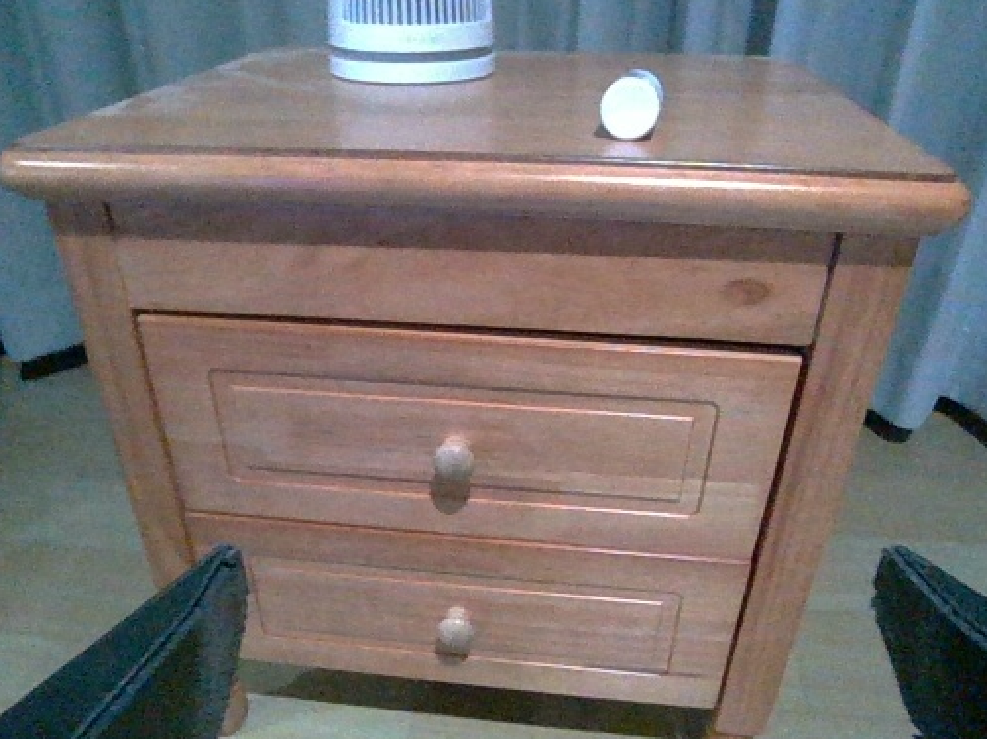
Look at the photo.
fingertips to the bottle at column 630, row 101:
6 centimetres right, 0 centimetres up and 34 centimetres forward
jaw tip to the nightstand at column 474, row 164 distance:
31 centimetres
